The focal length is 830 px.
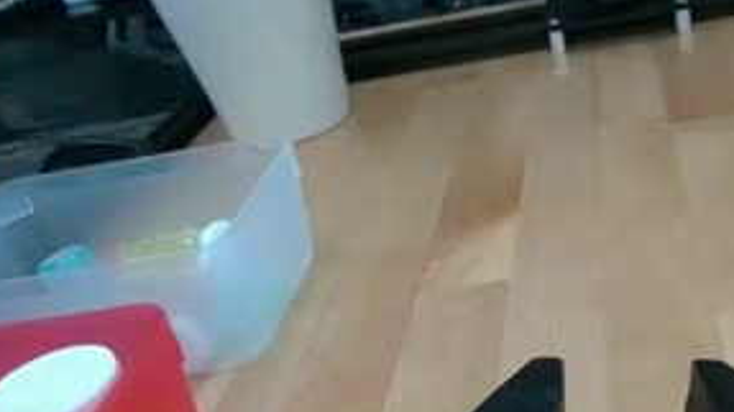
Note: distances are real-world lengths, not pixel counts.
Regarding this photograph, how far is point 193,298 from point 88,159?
0.325 meters

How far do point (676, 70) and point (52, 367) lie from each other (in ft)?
1.404

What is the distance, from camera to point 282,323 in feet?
1.340

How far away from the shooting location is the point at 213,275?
36.8 cm

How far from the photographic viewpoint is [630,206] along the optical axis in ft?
1.339

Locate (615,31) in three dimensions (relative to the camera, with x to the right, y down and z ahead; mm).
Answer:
(201, -142, 655)

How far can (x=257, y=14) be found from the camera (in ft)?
1.913

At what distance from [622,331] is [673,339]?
2.2cm

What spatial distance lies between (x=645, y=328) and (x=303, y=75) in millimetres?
360

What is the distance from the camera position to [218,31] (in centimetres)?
59.0

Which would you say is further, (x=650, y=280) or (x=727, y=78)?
(x=727, y=78)

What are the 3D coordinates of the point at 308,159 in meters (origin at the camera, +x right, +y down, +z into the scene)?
(-0.036, -0.031, 0.590)

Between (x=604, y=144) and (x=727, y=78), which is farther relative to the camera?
(x=727, y=78)

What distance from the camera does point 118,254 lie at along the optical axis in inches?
19.81

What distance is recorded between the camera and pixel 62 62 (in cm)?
356.0

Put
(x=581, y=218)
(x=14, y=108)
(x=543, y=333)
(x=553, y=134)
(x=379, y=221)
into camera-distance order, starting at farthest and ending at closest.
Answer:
(x=14, y=108) > (x=553, y=134) > (x=379, y=221) > (x=581, y=218) > (x=543, y=333)

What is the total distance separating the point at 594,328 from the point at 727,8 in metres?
0.414

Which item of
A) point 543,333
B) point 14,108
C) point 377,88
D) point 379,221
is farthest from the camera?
point 14,108

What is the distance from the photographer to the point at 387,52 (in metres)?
0.727

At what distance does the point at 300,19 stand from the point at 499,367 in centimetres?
34.6

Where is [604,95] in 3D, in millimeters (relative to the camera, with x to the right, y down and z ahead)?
(161, -75, 547)

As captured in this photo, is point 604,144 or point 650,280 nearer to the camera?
point 650,280

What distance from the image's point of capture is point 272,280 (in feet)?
1.324
